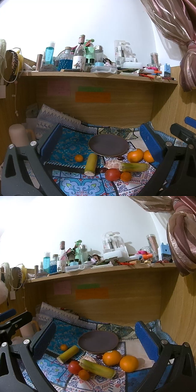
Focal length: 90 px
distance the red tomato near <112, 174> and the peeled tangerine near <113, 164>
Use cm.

My estimate is 7.3 centimetres.

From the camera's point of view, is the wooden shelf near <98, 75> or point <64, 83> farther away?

That's point <64, 83>.

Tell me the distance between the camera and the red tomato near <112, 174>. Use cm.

That's 20.2 centimetres.

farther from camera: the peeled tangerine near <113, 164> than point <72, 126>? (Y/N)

N

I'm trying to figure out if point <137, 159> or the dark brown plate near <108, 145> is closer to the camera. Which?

Point <137, 159> is closest.

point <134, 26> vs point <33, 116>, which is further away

It would be point <134, 26>.

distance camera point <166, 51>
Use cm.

Roughly 44.0 centimetres.

